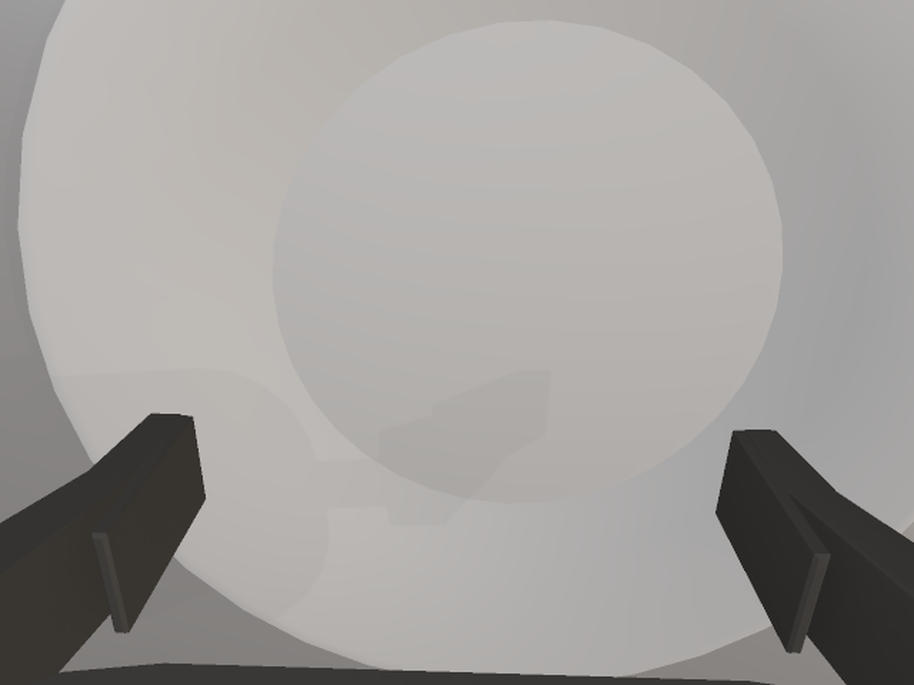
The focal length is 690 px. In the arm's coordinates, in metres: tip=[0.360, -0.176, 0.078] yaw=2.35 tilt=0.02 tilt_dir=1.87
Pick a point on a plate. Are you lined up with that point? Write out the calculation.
Plate: at (481, 298)
Spot straight below the gripper: (460, 341)
Gap right in the image ≈ 0.004 m
Gap up in the image ≈ 0.011 m
Image right, in the arm's axes = (cos(yaw), sin(yaw)) = (cos(2.35), sin(2.35)) = (-0.703, 0.711)
Image up, in the arm's axes = (-sin(yaw), cos(yaw)) = (-0.711, -0.703)
Move = gap right · image right + gap up · image up = 0.004 · (-0.703, 0.711) + 0.011 · (-0.711, -0.703) = (-0.011, -0.005) m
Goal = tip + move = (0.360, -0.176) + (-0.011, -0.005) = (0.349, -0.181) m
Distance to move = √((-0.011)² + (-0.005)²) = 0.012 m
Lined up (within 0.02 m)? 0.012 < 0.02, so yes
